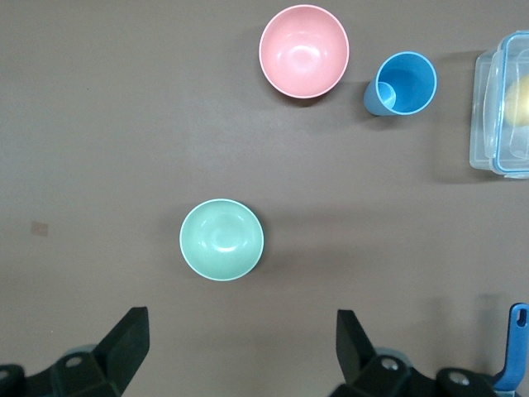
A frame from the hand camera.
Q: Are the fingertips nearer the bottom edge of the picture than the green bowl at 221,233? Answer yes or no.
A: Yes.
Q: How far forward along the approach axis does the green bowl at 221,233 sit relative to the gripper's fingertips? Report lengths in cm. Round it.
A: Approx. 39 cm.
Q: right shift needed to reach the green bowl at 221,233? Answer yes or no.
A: No.
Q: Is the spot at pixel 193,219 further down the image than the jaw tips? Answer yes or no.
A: No.
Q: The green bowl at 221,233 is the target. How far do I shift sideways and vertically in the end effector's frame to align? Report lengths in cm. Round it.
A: 6 cm left, 4 cm down.
